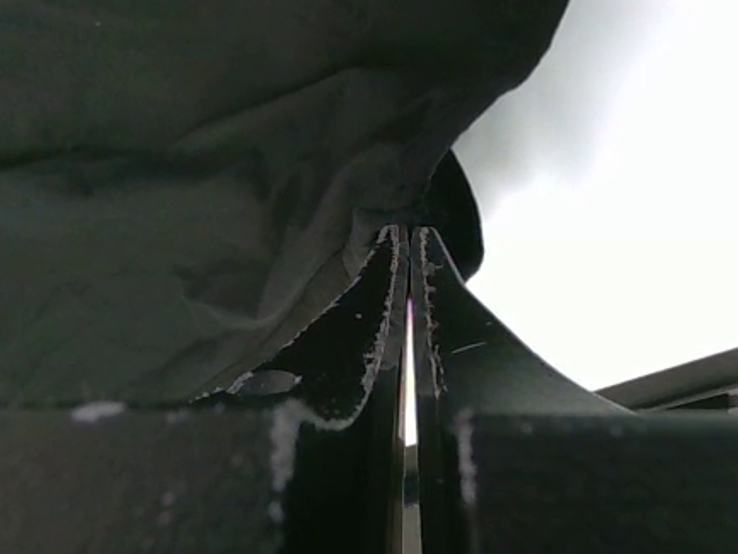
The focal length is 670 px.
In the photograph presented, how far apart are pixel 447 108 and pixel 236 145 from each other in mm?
79

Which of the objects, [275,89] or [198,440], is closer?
[198,440]

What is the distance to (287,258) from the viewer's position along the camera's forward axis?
0.828 feet

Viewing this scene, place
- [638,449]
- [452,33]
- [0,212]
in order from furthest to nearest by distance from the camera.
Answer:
[0,212]
[452,33]
[638,449]

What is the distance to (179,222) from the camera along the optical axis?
251mm

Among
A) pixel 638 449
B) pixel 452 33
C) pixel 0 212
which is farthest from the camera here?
pixel 0 212

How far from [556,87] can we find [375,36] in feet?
0.21

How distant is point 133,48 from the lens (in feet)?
0.72

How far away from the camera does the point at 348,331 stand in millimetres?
92

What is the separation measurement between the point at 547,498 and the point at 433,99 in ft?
0.66

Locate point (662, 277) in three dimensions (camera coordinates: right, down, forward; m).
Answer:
(0.108, 0.000, 0.225)

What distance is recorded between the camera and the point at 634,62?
0.665 feet

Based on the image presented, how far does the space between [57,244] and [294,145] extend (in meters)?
0.11

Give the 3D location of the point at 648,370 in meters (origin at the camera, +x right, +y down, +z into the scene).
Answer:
(0.109, 0.037, 0.240)

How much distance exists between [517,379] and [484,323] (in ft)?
0.06

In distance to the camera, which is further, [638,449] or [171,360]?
[171,360]

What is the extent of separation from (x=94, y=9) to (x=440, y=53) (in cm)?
11.9

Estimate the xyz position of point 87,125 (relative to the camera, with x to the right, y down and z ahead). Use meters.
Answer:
(-0.106, -0.057, 0.241)

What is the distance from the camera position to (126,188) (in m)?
0.25

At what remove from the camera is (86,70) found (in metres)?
0.23

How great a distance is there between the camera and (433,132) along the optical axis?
8.66 inches

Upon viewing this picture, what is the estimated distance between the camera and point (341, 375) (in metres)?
0.08

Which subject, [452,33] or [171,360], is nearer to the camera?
[452,33]
